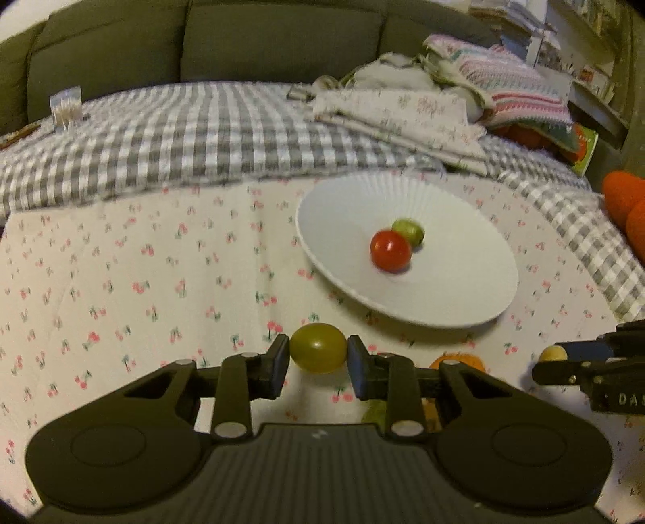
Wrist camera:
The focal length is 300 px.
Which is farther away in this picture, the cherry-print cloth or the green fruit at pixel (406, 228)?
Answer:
the green fruit
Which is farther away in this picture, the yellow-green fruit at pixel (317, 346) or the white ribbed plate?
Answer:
the white ribbed plate
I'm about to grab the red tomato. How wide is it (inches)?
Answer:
1.5 inches
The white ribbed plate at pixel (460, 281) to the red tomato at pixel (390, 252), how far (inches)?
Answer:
2.9 inches
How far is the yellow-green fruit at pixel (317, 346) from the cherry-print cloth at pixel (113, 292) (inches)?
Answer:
7.8 inches
